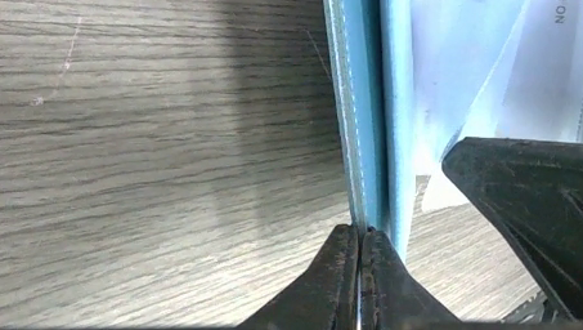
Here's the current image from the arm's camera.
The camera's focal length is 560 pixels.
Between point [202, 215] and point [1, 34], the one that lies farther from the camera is point [202, 215].
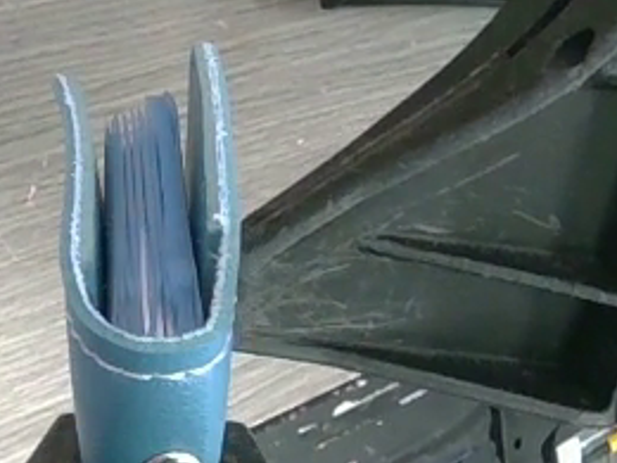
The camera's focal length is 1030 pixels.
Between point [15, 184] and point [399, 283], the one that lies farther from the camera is point [15, 184].
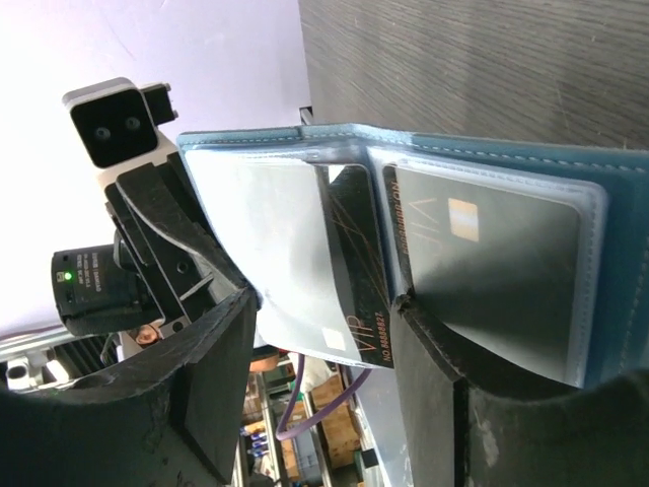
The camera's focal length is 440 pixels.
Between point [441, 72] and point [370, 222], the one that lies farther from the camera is point [441, 72].
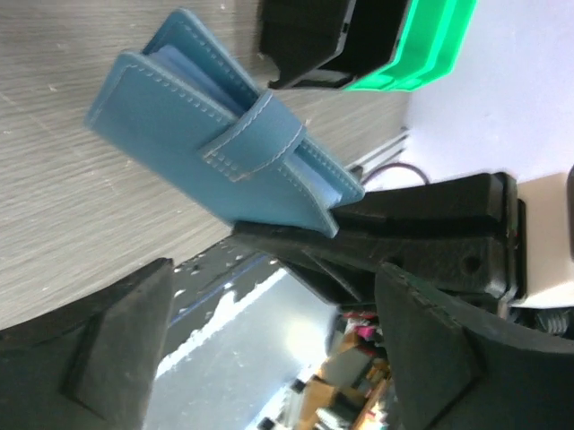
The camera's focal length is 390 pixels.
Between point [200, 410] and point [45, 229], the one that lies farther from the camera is point [200, 410].
